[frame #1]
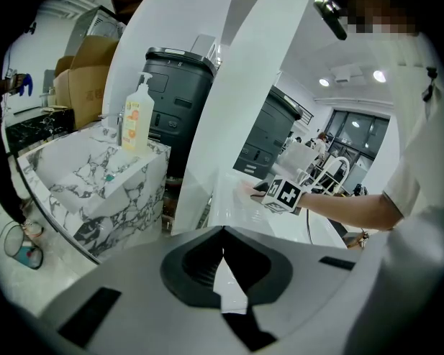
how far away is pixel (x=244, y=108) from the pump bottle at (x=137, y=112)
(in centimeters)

It comes to 39.7 cm.

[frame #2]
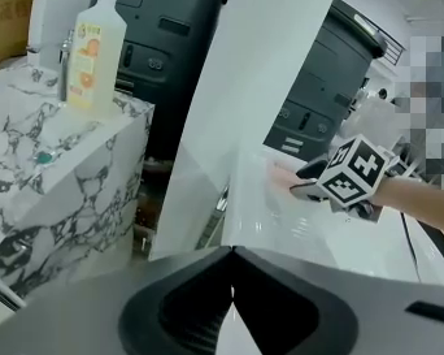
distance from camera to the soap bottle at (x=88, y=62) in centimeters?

31.6 cm from the camera.

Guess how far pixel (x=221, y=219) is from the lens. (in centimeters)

Maybe 67.8 cm.

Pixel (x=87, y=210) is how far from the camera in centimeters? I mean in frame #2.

About 30.3 cm from the camera.

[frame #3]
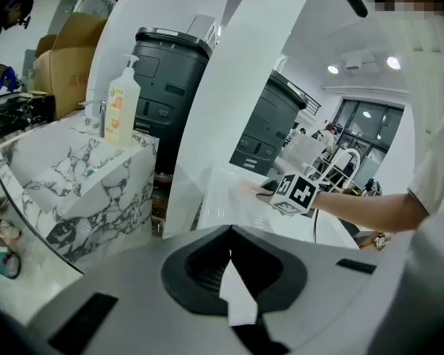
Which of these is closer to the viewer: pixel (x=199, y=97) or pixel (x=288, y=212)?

Pixel (x=288, y=212) sits closer.

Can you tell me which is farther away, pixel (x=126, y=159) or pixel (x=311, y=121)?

Pixel (x=311, y=121) lies farther out.

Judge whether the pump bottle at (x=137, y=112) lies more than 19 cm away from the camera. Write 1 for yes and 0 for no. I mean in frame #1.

1

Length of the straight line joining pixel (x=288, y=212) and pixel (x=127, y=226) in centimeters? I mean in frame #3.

The distance is about 52.4 cm.

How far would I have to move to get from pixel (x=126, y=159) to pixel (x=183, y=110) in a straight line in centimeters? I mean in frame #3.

Somewhere around 53.6 cm.

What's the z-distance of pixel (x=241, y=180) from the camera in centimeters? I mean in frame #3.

It's about 45.8 cm away.

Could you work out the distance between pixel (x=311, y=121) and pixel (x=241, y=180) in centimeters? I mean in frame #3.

About 747.9 cm.

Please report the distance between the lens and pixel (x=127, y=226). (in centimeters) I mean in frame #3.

The camera is 36.6 cm from pixel (x=127, y=226).

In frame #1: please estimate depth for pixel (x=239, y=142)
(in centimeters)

It's 45.1 cm away.

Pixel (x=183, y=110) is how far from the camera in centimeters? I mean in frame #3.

It's roughly 66.2 cm from the lens.

